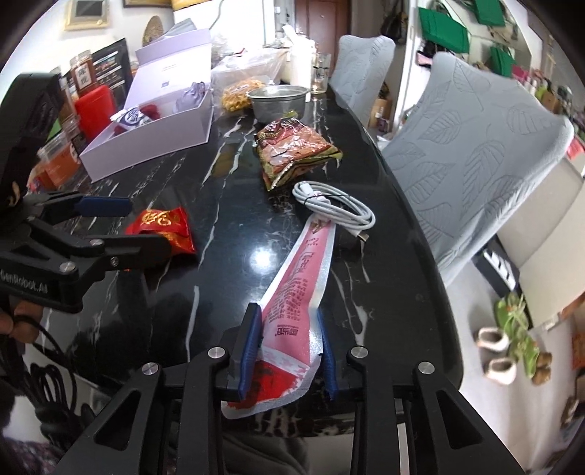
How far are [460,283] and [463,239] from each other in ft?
2.868

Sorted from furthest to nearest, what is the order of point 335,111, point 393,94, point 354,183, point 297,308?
point 393,94 → point 335,111 → point 354,183 → point 297,308

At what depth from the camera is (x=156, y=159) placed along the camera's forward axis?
27.4cm

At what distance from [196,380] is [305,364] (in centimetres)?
4.7

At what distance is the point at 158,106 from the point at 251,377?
54.9 centimetres

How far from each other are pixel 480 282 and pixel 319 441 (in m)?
1.340

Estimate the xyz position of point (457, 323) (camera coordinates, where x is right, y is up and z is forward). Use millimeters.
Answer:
(805, -352, 802)

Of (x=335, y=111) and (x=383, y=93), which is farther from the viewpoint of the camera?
(x=383, y=93)

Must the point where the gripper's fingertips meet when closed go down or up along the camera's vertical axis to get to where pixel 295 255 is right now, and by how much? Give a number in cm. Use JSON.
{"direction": "up", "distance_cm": 3.3}

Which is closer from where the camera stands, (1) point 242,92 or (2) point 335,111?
(1) point 242,92

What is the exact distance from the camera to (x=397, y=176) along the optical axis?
495mm

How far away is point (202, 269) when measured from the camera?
0.160m

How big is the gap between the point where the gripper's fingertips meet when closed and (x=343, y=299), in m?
0.039

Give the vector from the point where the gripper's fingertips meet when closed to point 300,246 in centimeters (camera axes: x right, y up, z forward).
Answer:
(0.8, 3.9, 3.2)

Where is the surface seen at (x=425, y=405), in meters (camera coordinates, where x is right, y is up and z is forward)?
(0.042, -0.048, 0.047)

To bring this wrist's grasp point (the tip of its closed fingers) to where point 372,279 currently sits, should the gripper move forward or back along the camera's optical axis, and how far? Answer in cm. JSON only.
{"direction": "forward", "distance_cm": 2.3}

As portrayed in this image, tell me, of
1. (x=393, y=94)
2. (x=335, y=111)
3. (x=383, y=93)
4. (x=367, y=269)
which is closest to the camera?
(x=367, y=269)

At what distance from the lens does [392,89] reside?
63.68 inches

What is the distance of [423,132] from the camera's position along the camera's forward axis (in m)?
0.423

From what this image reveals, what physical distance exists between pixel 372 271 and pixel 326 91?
515 mm

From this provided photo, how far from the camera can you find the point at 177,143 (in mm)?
275

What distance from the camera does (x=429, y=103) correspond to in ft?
1.297

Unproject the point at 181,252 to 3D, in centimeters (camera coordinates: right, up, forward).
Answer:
(-7.9, -0.2, 15.5)

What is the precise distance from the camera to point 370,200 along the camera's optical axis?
0.665ft

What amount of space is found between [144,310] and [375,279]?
0.170 m

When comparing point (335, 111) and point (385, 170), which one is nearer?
point (385, 170)

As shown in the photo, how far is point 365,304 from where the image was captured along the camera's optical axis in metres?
0.141
